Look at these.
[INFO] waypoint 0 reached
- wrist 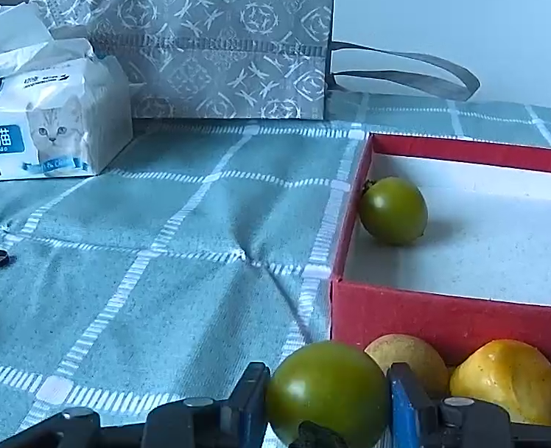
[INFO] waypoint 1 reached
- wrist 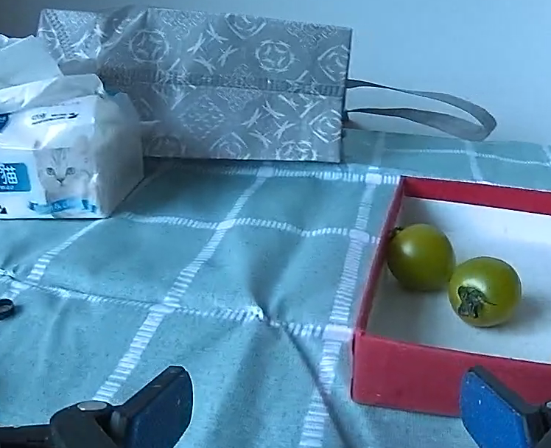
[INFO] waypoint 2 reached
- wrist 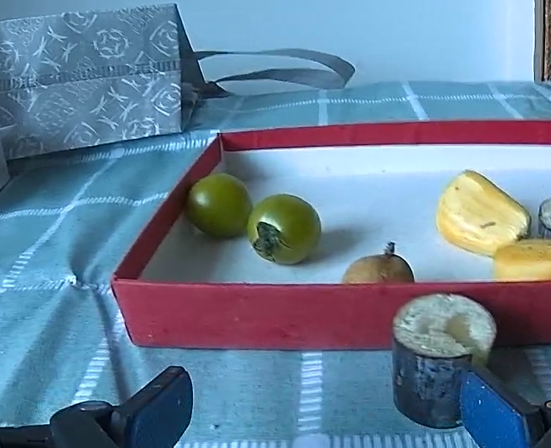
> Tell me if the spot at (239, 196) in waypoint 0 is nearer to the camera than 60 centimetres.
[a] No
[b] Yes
b
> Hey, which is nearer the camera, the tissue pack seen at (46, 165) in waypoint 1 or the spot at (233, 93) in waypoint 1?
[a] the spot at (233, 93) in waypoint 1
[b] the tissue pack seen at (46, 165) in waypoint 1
b
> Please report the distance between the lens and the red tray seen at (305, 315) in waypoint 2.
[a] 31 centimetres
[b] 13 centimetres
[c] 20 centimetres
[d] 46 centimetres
c
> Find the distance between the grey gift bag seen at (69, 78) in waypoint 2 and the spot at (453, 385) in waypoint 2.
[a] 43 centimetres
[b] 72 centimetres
a
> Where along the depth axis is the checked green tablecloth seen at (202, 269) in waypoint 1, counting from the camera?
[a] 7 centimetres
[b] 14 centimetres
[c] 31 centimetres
c
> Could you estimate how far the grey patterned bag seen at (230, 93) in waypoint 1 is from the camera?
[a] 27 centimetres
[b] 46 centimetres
b
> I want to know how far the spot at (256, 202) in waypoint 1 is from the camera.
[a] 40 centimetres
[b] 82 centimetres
a
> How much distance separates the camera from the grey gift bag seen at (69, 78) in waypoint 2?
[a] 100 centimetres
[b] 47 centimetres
b
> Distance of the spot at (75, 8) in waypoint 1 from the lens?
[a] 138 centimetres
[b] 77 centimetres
b
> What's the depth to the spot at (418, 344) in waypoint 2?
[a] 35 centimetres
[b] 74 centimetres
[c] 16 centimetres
c
